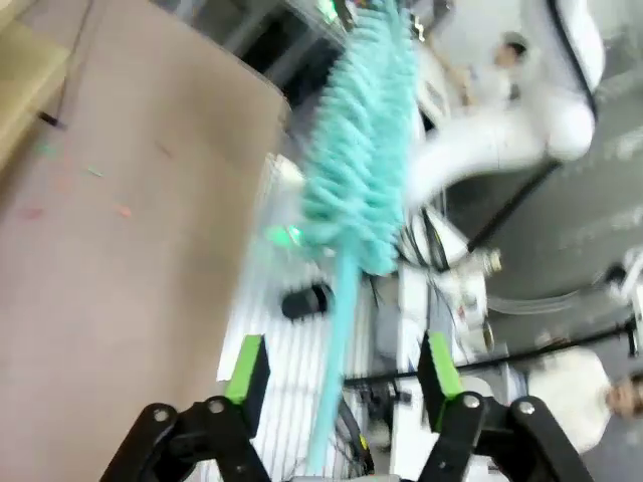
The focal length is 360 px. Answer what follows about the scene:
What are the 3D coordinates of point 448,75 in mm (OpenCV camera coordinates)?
(934, -1258, 2375)

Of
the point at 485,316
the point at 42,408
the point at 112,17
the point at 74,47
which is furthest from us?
the point at 485,316

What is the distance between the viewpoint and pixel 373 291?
1086 mm

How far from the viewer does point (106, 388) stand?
406mm

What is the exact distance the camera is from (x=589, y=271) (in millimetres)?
2002

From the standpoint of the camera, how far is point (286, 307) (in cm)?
82.8

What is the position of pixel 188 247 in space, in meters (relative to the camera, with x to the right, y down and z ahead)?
(-0.216, 0.002, 0.563)

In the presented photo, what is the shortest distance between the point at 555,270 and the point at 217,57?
245.8cm

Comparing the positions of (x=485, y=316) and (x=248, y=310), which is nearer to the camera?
(x=248, y=310)

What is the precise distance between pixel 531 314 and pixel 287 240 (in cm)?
209.9

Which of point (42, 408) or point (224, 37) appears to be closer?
point (42, 408)

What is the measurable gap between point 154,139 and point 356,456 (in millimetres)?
834

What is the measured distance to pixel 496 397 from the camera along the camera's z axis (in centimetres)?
89.8

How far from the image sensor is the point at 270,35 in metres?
2.065

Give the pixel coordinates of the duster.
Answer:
[363, 150]

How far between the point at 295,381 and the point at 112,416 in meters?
0.464

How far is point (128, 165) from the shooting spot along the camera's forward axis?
0.522 meters

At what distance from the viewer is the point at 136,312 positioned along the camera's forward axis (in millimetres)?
471
